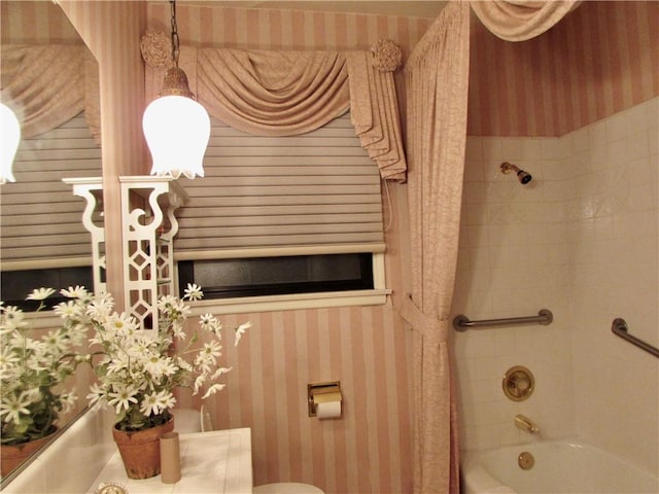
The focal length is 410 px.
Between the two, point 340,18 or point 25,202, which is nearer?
point 25,202

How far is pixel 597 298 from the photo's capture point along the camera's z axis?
1979 millimetres

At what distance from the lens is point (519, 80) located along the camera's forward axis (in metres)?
2.15

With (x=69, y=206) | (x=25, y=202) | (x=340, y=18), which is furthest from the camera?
(x=340, y=18)

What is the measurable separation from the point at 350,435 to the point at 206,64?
1820mm

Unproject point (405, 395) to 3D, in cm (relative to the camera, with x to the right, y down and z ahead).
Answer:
(37, 72, 197)

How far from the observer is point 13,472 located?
2.37ft

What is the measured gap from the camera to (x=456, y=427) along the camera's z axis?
1.76 meters

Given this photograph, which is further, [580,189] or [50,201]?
[580,189]

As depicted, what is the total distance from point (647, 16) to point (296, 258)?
185 centimetres

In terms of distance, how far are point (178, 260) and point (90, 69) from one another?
0.88m

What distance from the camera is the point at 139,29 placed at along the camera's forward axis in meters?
1.75

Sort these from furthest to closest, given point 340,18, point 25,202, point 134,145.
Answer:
point 340,18
point 134,145
point 25,202

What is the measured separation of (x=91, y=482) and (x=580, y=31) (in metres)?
2.73

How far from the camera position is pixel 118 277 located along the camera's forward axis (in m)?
1.35

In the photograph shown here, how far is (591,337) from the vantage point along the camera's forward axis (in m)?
2.02

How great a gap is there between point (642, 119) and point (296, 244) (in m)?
1.59

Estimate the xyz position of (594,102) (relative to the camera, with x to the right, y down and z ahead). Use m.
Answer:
(1.31, -0.71, 2.00)

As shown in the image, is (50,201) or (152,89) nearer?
(50,201)

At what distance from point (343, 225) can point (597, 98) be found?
1.39 meters

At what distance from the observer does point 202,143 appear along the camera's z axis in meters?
1.22

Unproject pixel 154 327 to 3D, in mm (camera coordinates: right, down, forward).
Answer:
(-606, 281, 1410)

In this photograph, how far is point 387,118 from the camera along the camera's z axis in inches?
74.7
